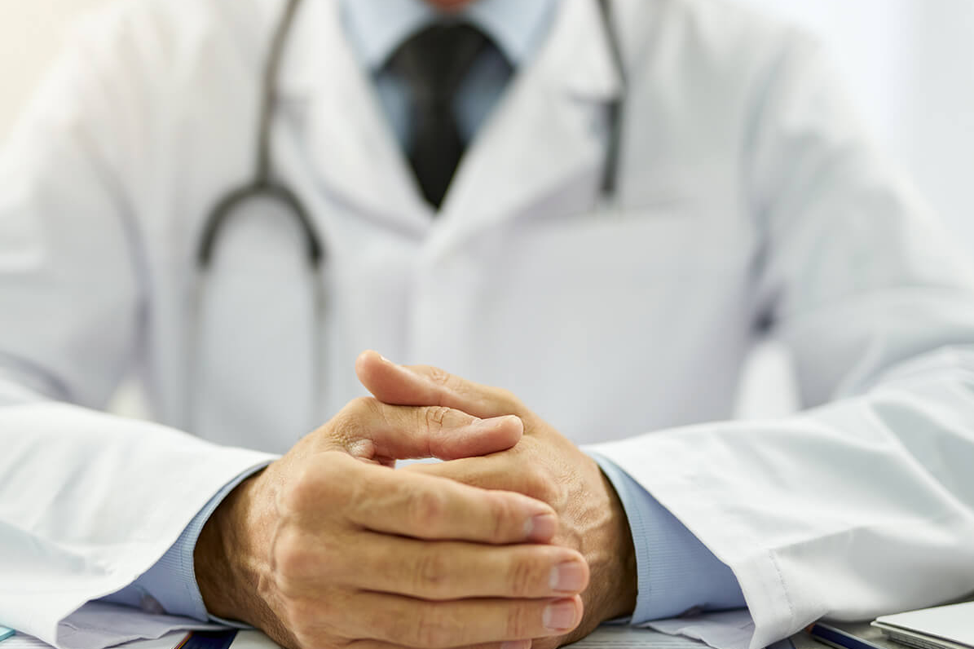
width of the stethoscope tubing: 30.4cm.
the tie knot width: 4.3cm.
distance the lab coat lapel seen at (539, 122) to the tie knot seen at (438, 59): 7.6cm.
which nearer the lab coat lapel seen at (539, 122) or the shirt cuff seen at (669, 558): The shirt cuff.
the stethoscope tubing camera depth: 74.0cm.
